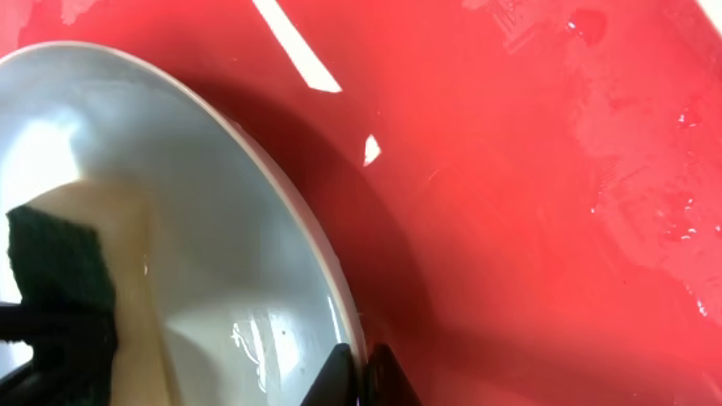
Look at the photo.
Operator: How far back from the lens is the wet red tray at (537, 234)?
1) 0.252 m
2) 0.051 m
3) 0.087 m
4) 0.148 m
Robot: 3)
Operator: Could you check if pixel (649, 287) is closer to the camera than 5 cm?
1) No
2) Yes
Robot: 1)
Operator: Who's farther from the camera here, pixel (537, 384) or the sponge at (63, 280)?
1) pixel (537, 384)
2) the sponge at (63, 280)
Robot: 2)
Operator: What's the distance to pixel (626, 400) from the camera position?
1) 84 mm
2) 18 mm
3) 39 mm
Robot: 1)
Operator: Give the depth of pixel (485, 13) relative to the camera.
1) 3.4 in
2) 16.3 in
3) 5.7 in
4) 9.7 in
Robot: 1)
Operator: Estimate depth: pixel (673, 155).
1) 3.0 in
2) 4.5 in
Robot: 1)
